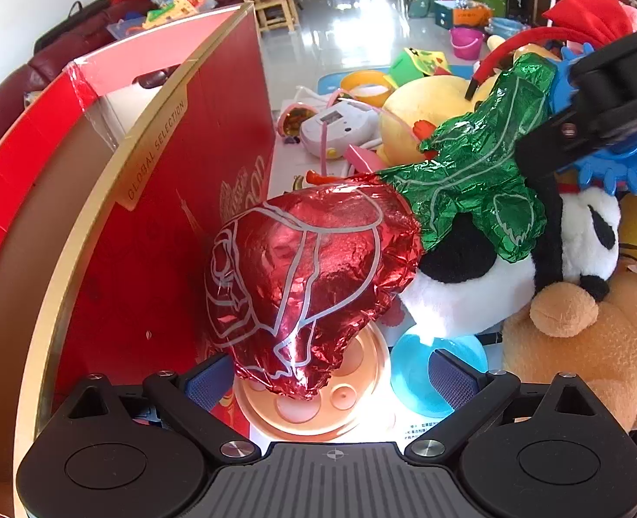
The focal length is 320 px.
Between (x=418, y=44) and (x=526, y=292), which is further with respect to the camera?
(x=418, y=44)

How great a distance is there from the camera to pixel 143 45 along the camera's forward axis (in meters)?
0.284

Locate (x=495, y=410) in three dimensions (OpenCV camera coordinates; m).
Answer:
(0.045, 0.038, 0.067)

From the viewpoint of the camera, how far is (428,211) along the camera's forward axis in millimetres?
156

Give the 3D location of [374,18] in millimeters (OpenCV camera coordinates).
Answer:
(437, -2039, 2159)

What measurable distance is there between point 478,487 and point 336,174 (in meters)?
0.338

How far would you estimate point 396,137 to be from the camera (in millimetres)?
276

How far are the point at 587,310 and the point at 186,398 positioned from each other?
19.8cm

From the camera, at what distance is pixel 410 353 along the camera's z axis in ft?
0.683

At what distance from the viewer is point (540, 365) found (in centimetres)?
15.3

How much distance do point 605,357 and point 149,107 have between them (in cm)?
28.8

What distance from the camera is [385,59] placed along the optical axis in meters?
1.613

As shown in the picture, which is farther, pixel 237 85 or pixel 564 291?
pixel 237 85

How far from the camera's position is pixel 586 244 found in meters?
0.146

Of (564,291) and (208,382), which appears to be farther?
(564,291)

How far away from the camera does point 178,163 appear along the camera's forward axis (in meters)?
0.166

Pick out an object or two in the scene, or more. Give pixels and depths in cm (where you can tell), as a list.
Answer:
- panda plush (485, 286): 16.1 cm
- clear blue cup (411, 373)
- red cardboard box (163, 224): 15.3 cm
- tan teddy bear (580, 342): 13.9 cm
- peach plastic disc (345, 399): 18.9 cm

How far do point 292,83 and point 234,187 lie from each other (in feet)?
5.243
